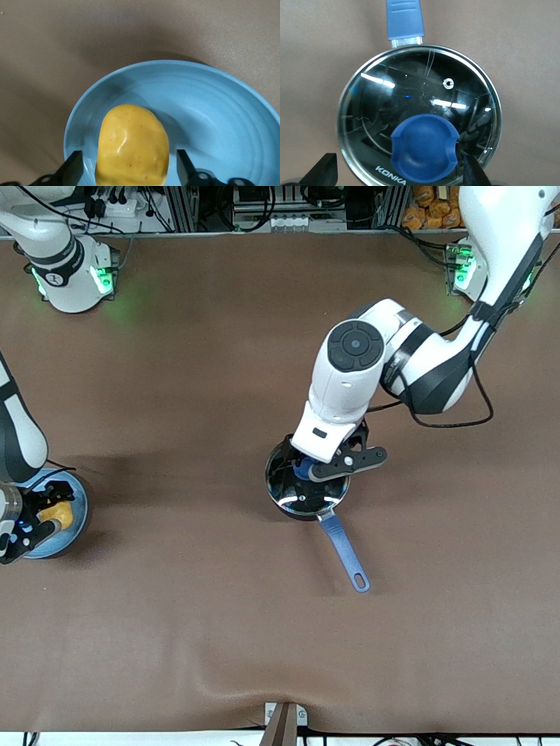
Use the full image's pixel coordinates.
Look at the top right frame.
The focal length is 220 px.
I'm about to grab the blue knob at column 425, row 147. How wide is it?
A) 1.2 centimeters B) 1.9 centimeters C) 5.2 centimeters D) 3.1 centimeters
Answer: C) 5.2 centimeters
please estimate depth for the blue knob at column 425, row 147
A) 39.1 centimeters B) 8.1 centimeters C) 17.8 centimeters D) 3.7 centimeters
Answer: C) 17.8 centimeters
